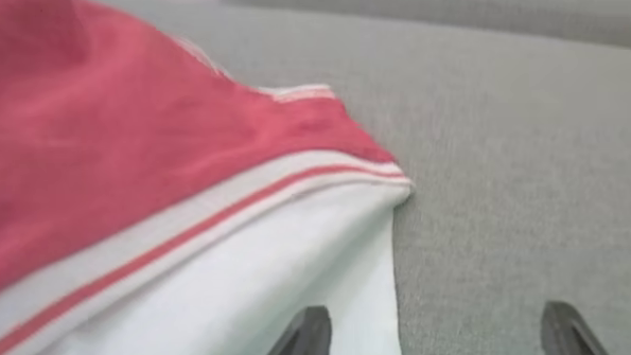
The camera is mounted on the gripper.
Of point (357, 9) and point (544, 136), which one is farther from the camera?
point (357, 9)
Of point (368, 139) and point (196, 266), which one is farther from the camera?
point (368, 139)
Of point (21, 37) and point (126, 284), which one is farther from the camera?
point (21, 37)
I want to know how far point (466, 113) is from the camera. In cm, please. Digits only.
27.2
